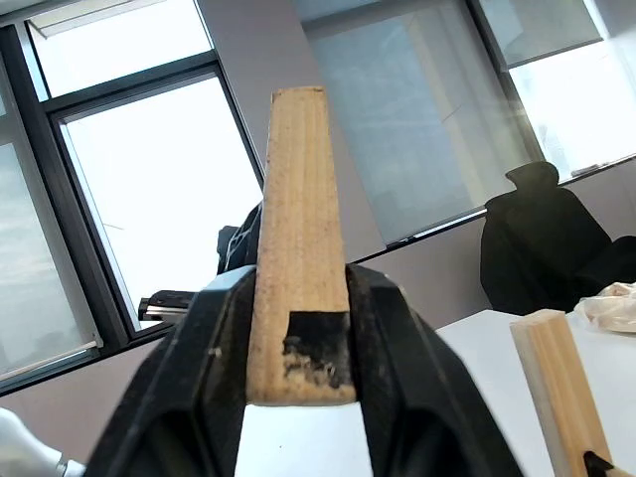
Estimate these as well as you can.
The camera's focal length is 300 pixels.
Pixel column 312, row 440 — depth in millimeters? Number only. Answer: 563
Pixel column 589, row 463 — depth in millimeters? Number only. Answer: 197
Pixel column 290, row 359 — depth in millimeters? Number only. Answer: 70
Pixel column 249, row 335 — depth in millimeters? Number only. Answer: 74
